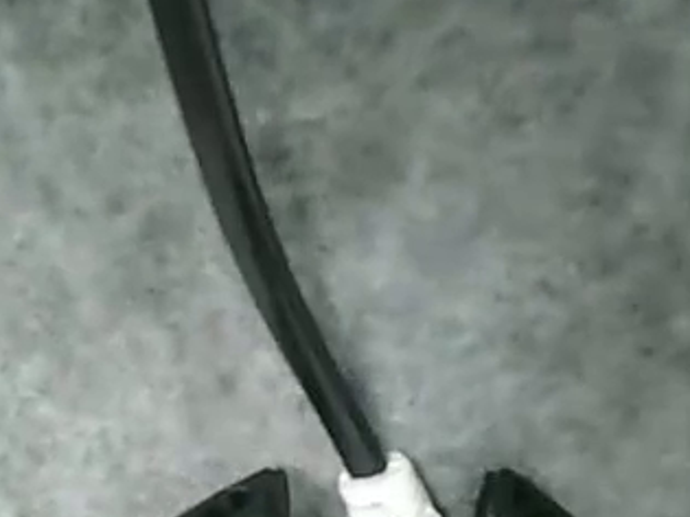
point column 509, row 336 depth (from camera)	11.1 cm.
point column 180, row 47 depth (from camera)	9.3 cm.
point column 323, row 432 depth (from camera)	11.8 cm.
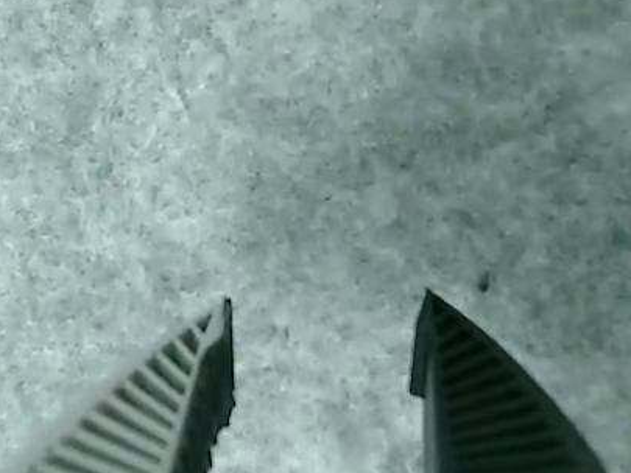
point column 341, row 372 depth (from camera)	14.8 cm.
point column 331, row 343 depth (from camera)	14.8 cm.
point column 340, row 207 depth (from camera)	14.5 cm.
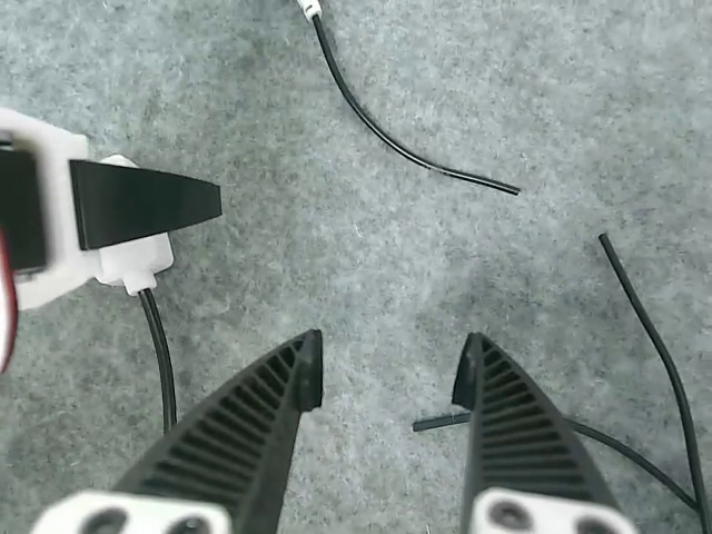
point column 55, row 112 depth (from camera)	23.1 cm.
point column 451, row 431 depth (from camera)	21.1 cm.
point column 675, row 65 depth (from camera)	23.2 cm.
